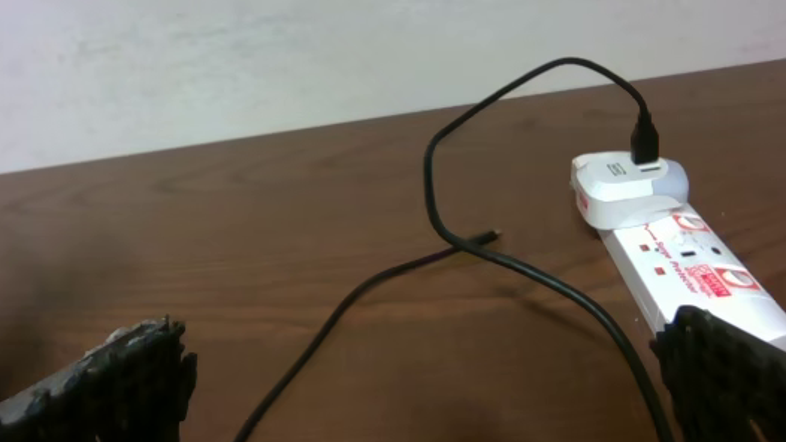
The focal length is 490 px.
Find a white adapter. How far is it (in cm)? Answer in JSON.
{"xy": [679, 268], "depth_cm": 28.7}
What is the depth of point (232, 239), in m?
0.442
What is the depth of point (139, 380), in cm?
7.9
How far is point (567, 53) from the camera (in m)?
0.577
